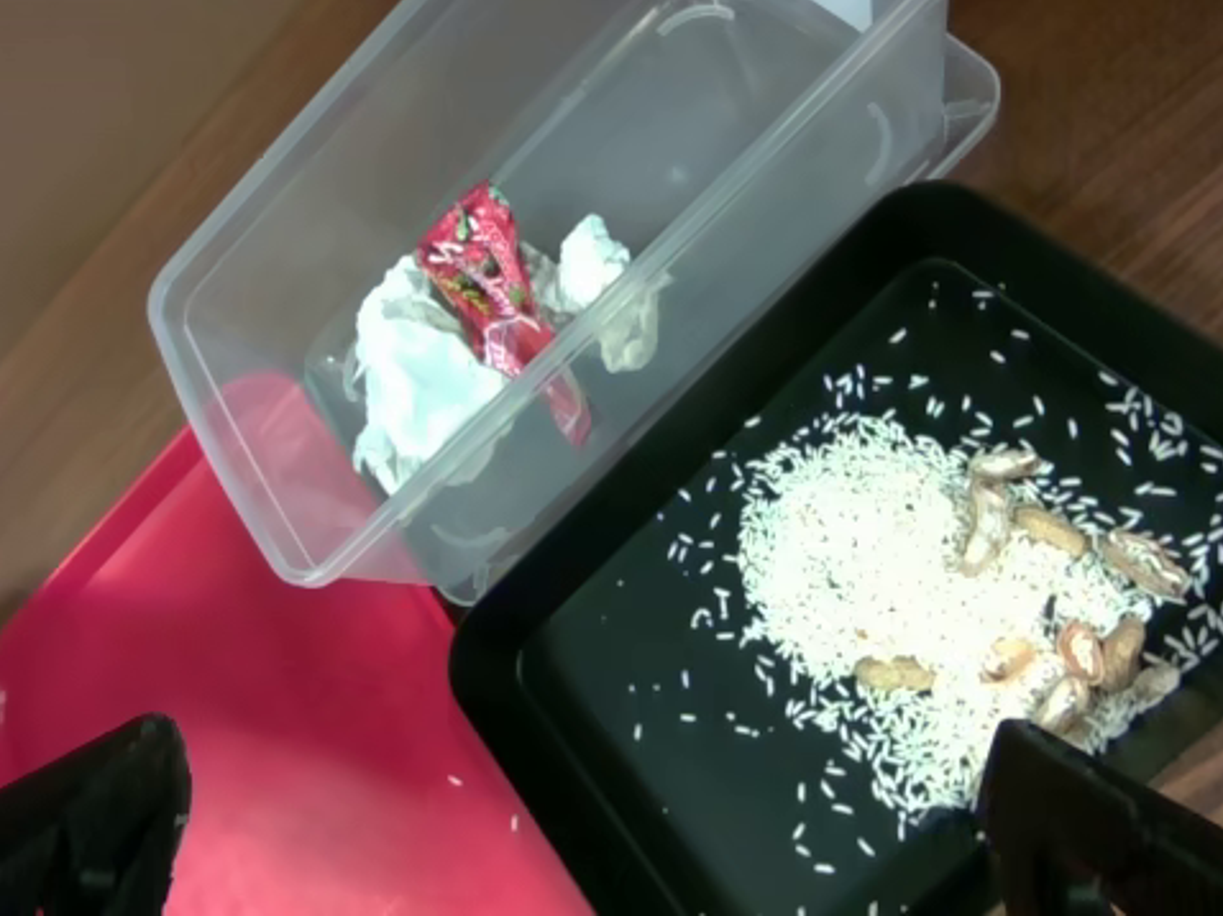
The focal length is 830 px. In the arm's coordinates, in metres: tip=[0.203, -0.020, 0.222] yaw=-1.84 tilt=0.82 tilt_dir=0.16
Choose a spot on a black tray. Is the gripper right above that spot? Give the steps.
Black tray: pixel (620, 666)
Going straight down, the gripper lands at: (848, 727)
Gap right in the image ≈ -0.087 m
Gap up in the image ≈ 0.023 m
Image right, in the arm's axes = (cos(yaw), sin(yaw)) = (cos(-1.84), sin(-1.84)) = (-0.266, -0.964)
Image up, in the arm's axes = (-sin(yaw), cos(yaw)) = (0.964, -0.266)
Move = gap right × image right + gap up × image up = -0.087 × (-0.266, -0.964) + 0.023 × (0.964, -0.266) = (0.045, 0.078) m
New position = tip + move = (0.203, -0.020) + (0.045, 0.078) = (0.248, 0.058) m
Length of the move = √(0.045² + 0.078²) = 0.090 m
Lined up (within 0.02 m)? 0.090 ≥ 0.02, so no
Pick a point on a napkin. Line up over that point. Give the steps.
Napkin: pixel (413, 379)
Going straight down, the gripper lands at: (848, 727)
Gap right in the image ≈ -0.161 m
Gap up in the image ≈ 0.141 m
Image right, in the arm's axes = (cos(yaw), sin(yaw)) = (cos(-1.84), sin(-1.84)) = (-0.266, -0.964)
Image up, in the arm's axes = (-sin(yaw), cos(yaw)) = (0.964, -0.266)
Move = gap right × image right + gap up × image up = -0.161 × (-0.266, -0.964) + 0.141 × (0.964, -0.266) = (0.179, 0.118) m
New position = tip + move = (0.203, -0.020) + (0.179, 0.118) = (0.382, 0.098) m
Length of the move = √(0.179² + 0.118²) = 0.214 m
Lined up already (within 0.02 m)? 0.214 ≥ 0.02, so no
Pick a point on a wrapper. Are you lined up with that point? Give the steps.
Wrapper: pixel (487, 277)
Going straight down, the gripper lands at: (848, 727)
Gap right in the image ≈ -0.136 m
Gap up in the image ≈ 0.193 m
Image right, in the arm's axes = (cos(yaw), sin(yaw)) = (cos(-1.84), sin(-1.84)) = (-0.266, -0.964)
Image up, in the arm's axes = (-sin(yaw), cos(yaw)) = (0.964, -0.266)
Move = gap right × image right + gap up × image up = -0.136 × (-0.266, -0.964) + 0.193 × (0.964, -0.266) = (0.222, 0.080) m
New position = tip + move = (0.203, -0.020) + (0.222, 0.080) = (0.425, 0.060) m
Length of the move = √(0.222² + 0.080²) = 0.236 m
Lined up (within 0.02 m)? 0.236 ≥ 0.02, so no
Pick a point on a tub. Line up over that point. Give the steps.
Tub: pixel (287, 354)
Going straight down, the gripper lands at: (848, 727)
Gap right in the image ≈ -0.260 m
Gap up in the image ≈ 0.180 m
Image right, in the arm's axes = (cos(yaw), sin(yaw)) = (cos(-1.84), sin(-1.84)) = (-0.266, -0.964)
Image up, in the arm's axes = (-sin(yaw), cos(yaw)) = (0.964, -0.266)
Move = gap right × image right + gap up × image up = -0.260 × (-0.266, -0.964) + 0.180 × (0.964, -0.266) = (0.243, 0.203) m
New position = tip + move = (0.203, -0.020) + (0.243, 0.203) = (0.446, 0.183) m
Length of the move = √(0.243² + 0.203²) = 0.317 m
Lined up already (within 0.02 m)? 0.317 ≥ 0.02, so no
